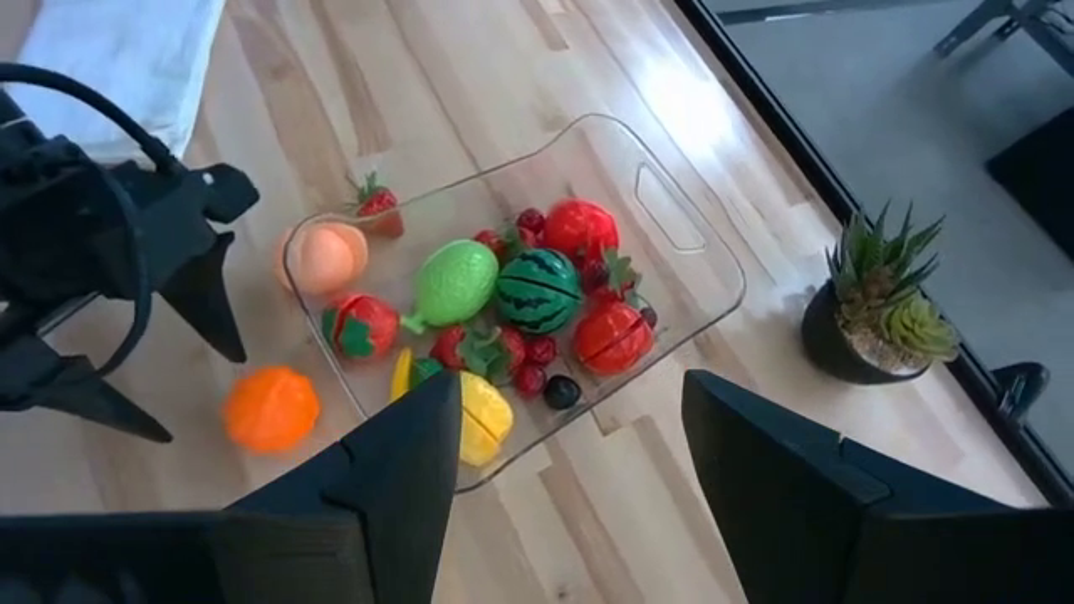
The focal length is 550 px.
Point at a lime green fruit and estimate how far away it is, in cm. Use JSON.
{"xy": [453, 281], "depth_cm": 36.9}
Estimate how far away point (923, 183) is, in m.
2.070
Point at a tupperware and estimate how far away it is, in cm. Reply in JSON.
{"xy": [673, 210], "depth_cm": 51.5}
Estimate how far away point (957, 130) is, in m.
2.263
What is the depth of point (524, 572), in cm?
34.5
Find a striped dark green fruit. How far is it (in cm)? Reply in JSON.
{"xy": [541, 289], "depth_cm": 37.4}
